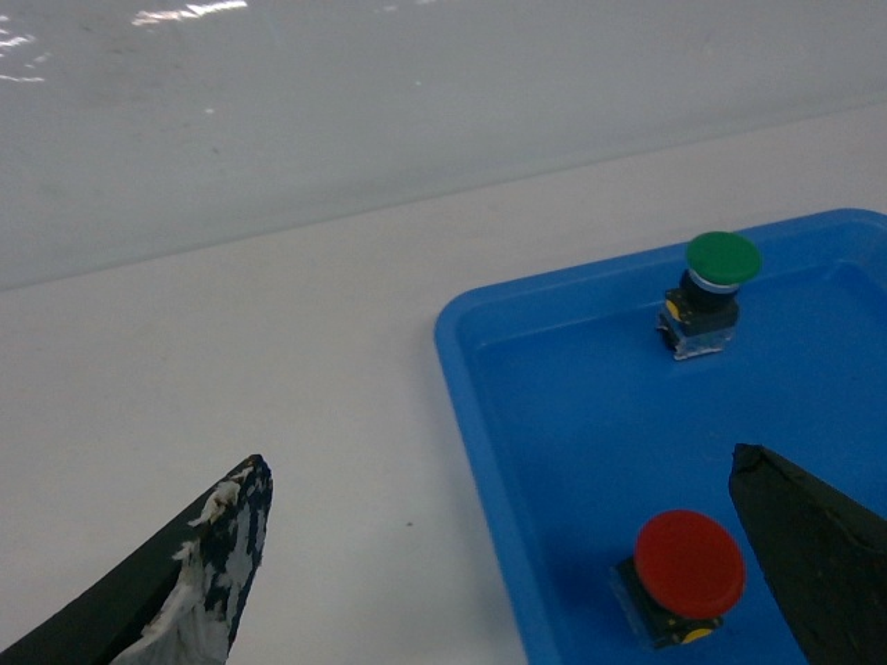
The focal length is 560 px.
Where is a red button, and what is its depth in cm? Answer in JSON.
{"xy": [688, 560], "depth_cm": 19.8}
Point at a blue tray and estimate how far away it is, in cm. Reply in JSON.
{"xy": [592, 435], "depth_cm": 31.4}
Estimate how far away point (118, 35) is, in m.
0.373
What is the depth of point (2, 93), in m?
0.374
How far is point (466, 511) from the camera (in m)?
0.293
